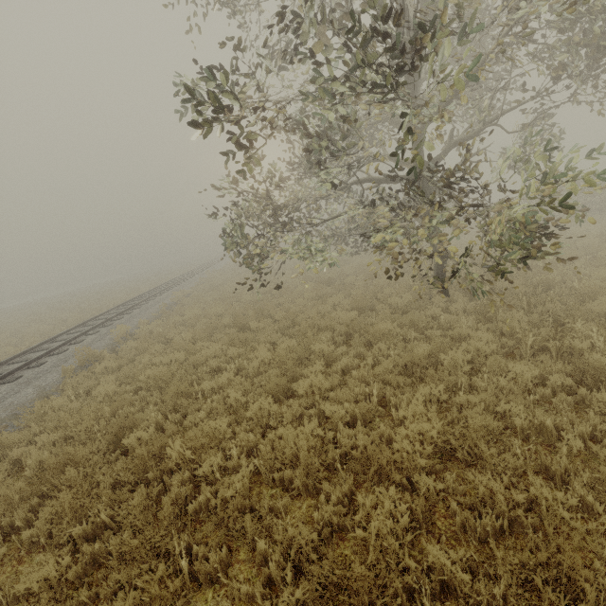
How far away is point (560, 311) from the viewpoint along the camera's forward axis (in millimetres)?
6906

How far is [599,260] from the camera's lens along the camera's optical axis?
10.1 metres

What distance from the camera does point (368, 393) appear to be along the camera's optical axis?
6.03 meters

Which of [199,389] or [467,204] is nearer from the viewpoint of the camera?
[467,204]

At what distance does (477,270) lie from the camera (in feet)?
38.7

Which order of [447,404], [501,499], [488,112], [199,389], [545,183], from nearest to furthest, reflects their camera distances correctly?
[501,499] < [545,183] < [447,404] < [199,389] < [488,112]

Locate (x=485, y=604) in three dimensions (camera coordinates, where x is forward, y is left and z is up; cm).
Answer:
(262, -157, -260)

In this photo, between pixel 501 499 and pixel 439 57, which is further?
pixel 439 57

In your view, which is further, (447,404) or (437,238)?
(437,238)

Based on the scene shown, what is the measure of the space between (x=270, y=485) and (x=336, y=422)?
4.97ft

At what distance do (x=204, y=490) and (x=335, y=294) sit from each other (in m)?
10.1

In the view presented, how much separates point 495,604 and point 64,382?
10.8 m

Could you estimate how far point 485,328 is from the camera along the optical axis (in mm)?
7359

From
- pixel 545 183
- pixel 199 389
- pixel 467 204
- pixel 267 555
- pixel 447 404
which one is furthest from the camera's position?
pixel 199 389

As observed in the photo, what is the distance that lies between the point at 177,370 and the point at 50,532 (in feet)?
15.4

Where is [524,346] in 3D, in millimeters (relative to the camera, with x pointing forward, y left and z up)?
(6324, -4615, -899)

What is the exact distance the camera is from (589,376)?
195 inches

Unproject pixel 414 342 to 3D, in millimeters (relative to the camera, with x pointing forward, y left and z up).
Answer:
(7453, -2737, -967)

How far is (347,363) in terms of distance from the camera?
7234 mm

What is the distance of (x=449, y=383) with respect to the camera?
532cm

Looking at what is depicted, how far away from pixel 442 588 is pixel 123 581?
3.38 m

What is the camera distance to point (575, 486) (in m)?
3.56
